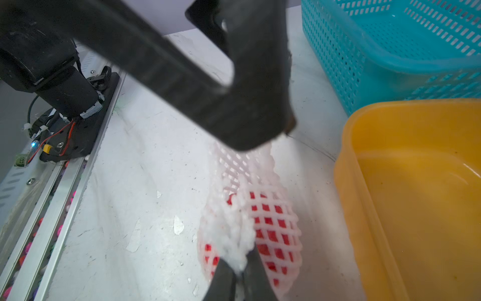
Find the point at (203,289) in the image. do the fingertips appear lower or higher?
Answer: Higher
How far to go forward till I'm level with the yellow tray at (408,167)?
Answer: ~9.3 cm
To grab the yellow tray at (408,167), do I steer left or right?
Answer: Right
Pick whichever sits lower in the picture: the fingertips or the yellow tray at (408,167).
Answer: The fingertips
